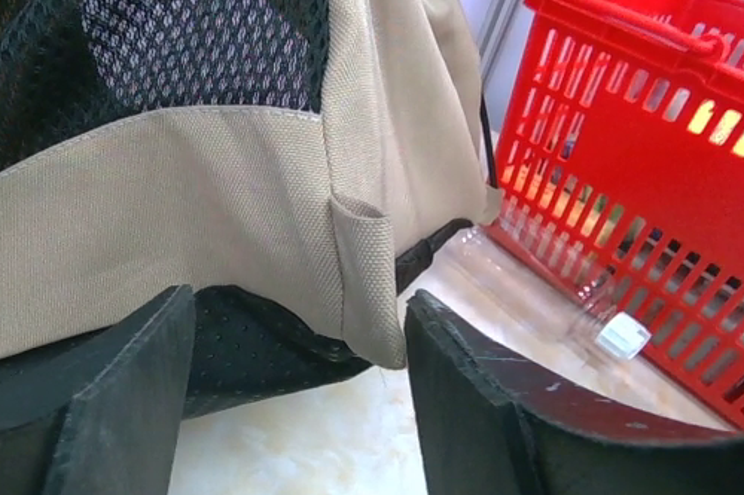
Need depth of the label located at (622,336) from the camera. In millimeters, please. 445
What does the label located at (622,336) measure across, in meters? 0.033
